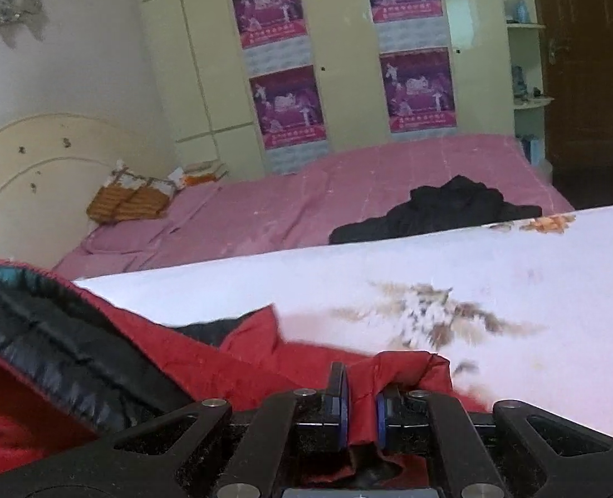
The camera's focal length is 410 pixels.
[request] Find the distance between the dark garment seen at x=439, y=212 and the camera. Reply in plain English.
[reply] Approximately 3.2 feet.
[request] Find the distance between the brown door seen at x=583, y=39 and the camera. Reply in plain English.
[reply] Approximately 6.8 feet.
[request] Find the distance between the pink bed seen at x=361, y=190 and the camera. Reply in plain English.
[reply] Approximately 4.7 feet.
